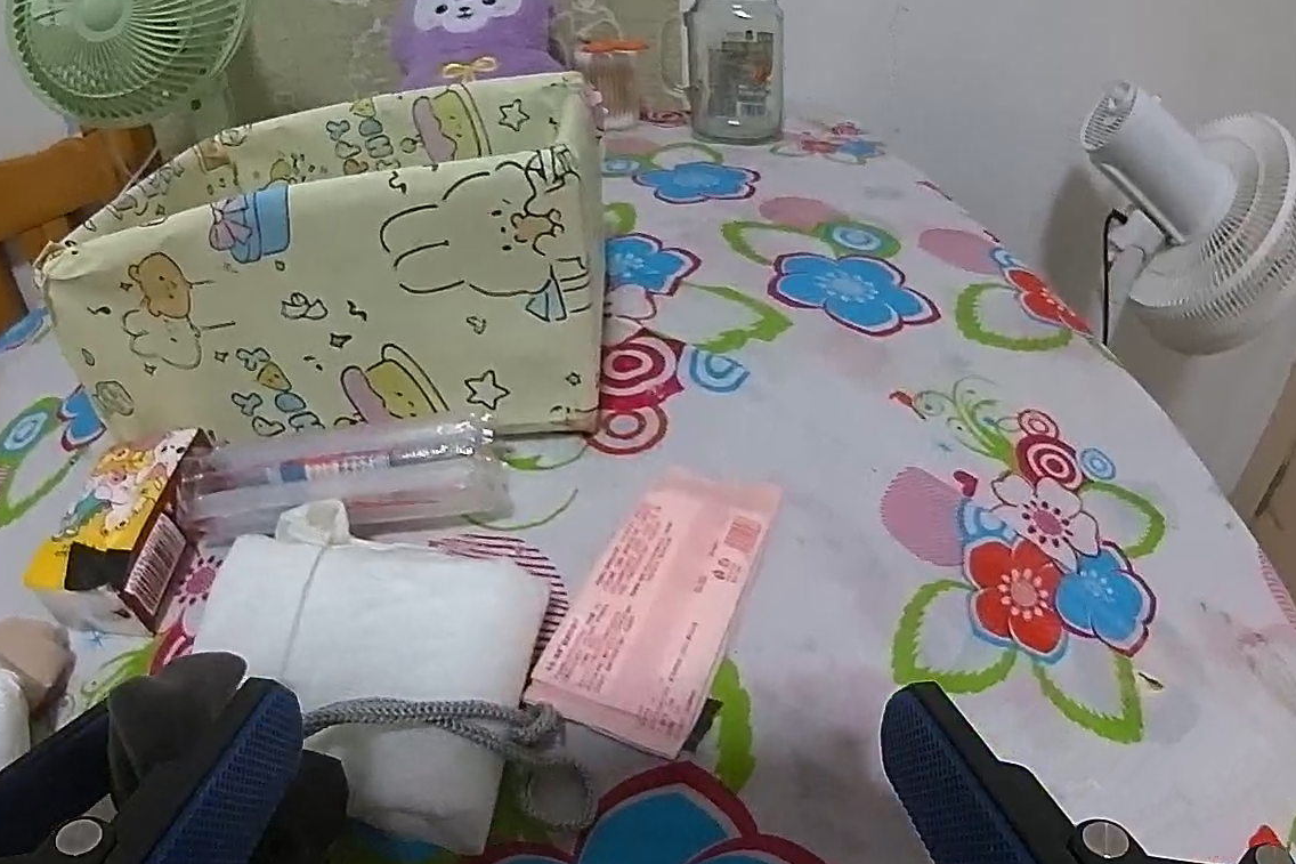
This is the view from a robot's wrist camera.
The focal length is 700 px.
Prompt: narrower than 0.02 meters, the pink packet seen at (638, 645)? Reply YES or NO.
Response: NO.

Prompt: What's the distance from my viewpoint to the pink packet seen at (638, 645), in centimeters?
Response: Approximately 16.5 centimeters.

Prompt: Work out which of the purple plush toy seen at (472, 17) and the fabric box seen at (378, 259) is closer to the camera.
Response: The fabric box.

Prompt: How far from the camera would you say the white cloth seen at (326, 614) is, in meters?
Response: Approximately 0.157 meters.

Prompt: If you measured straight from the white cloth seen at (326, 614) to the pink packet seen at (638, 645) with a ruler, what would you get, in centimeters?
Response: Approximately 7.5 centimeters.

